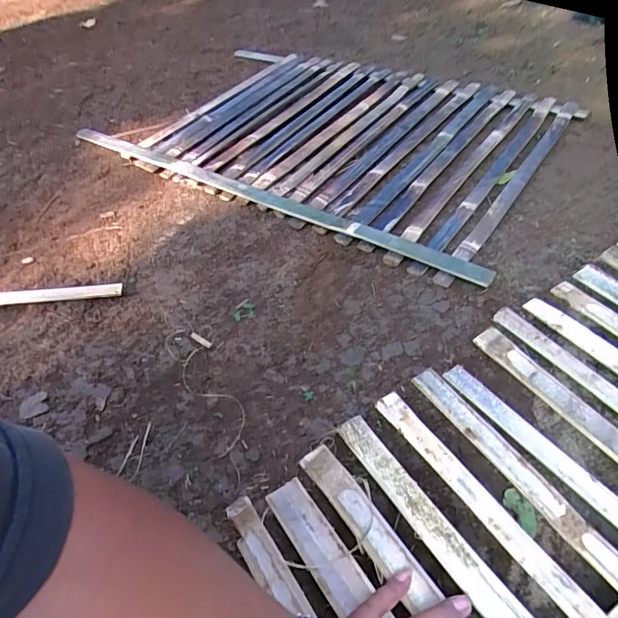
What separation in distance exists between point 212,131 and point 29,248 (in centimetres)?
48.7

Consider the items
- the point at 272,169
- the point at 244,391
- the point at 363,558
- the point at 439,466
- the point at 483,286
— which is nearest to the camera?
the point at 363,558

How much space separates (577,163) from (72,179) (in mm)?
1063

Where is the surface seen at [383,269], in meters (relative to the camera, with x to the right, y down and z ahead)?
(0.118, -0.062, 0.723)

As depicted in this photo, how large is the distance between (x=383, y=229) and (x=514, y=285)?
227 mm

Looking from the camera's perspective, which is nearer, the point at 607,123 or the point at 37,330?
the point at 37,330

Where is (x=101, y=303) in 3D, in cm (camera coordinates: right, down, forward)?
(-32.4, -0.8, 71.2)

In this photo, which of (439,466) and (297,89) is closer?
(439,466)

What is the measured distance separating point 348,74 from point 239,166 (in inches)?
18.26

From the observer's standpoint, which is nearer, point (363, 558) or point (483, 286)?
point (363, 558)

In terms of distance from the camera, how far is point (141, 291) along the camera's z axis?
0.737m

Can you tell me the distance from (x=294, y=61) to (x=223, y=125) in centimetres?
33.5

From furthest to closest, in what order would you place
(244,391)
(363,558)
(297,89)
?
(297,89) > (244,391) > (363,558)

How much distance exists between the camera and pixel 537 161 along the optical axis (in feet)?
2.952

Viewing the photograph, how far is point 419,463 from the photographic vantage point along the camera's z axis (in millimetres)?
500

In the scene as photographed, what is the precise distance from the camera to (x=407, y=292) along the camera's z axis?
2.245 feet

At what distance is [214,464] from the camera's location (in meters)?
0.528

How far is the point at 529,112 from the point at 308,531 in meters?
0.996

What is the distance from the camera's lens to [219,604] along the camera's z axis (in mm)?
207

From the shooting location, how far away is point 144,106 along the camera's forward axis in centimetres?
124.3

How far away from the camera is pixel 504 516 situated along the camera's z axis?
40.4 centimetres

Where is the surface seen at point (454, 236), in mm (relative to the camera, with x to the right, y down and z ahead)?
(241, -119, 758)

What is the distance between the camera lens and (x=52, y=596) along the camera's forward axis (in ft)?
0.492
